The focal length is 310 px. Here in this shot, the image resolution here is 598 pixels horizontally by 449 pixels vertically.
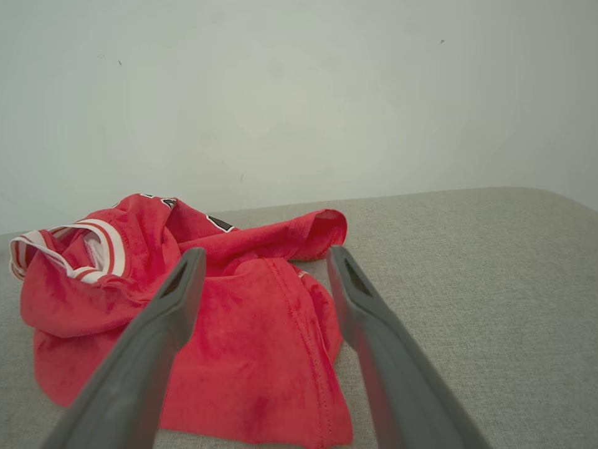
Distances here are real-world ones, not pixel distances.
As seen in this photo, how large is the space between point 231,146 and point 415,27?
1.257 ft

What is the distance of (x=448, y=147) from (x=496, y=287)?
0.421m

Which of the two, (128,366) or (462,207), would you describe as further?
(462,207)

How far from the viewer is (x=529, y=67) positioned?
558 millimetres

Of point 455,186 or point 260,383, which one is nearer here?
point 260,383

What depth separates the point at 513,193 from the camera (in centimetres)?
45.7

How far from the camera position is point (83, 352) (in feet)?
0.695

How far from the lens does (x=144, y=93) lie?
590 millimetres

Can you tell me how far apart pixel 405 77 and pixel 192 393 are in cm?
59.4

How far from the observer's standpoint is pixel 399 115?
0.597 metres

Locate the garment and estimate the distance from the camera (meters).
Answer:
(252, 348), 0.198 meters

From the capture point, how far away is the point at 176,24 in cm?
54.5

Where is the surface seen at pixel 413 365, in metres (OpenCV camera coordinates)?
(0.026, 0.032, 0.068)

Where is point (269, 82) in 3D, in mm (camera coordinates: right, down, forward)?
(-55, -262, 580)

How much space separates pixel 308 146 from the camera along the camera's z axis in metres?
0.623

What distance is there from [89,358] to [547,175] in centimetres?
79.5

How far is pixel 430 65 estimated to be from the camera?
56.3 cm

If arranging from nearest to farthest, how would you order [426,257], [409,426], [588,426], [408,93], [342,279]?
[409,426] → [342,279] → [588,426] → [426,257] → [408,93]
